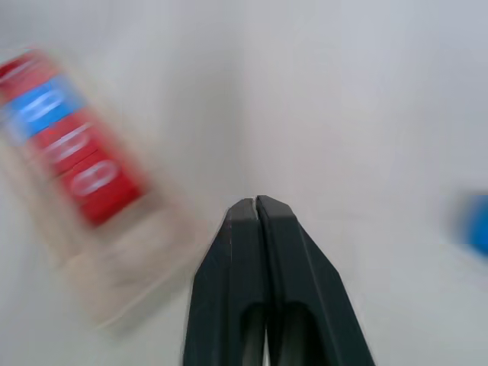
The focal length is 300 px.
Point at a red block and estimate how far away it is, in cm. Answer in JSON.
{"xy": [99, 184], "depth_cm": 16.2}
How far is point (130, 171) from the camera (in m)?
0.165
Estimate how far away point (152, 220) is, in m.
0.154
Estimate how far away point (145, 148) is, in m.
0.172
